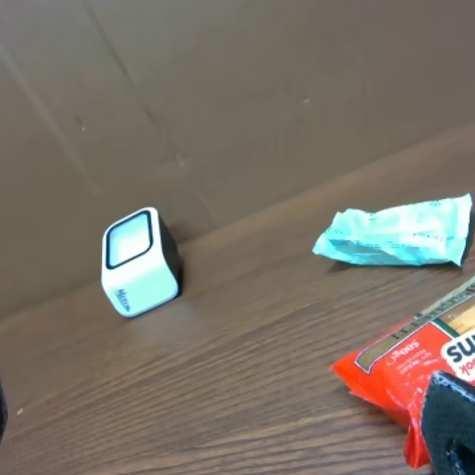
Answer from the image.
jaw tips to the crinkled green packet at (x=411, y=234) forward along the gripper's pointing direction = 277 mm
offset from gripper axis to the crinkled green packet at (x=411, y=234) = right: 175 mm, down: 85 mm
